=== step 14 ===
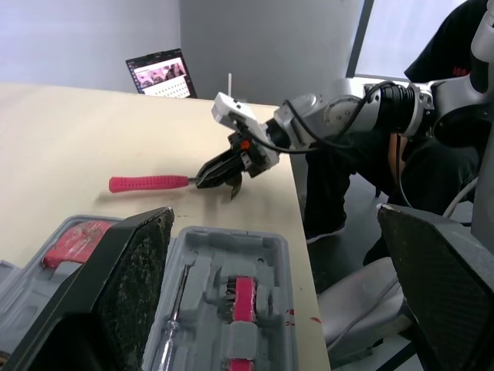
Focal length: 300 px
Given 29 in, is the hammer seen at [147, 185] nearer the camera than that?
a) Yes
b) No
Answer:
a
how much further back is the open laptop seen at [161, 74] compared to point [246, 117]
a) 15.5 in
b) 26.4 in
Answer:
b
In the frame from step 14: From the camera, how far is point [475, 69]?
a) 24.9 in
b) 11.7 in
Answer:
b
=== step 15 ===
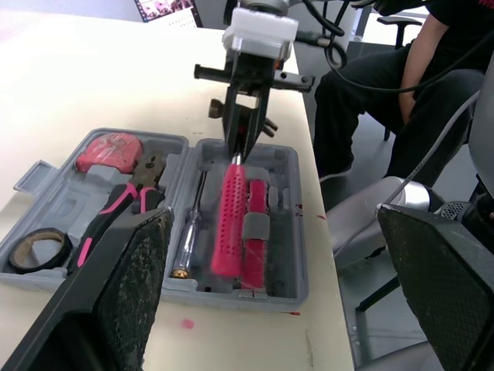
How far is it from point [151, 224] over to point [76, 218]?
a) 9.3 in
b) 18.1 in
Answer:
a
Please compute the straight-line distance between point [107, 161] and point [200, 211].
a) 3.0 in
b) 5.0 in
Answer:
b
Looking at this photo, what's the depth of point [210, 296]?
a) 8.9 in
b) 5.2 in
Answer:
a
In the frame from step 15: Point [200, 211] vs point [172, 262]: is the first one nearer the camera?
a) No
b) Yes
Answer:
a
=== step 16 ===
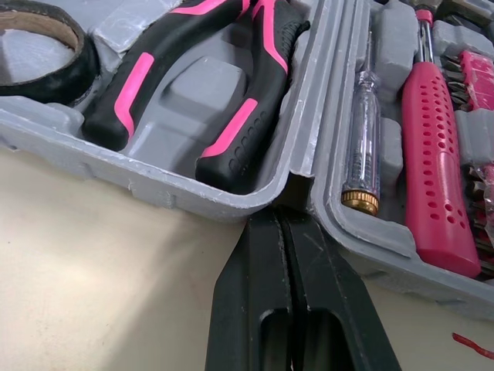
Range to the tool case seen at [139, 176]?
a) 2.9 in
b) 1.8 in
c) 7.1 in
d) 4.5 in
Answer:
a
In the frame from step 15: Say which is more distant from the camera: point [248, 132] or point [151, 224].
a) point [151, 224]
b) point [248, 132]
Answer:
b
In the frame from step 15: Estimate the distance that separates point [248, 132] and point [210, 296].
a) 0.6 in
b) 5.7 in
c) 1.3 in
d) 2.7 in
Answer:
b
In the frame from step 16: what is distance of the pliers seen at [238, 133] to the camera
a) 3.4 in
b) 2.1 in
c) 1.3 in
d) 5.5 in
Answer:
a
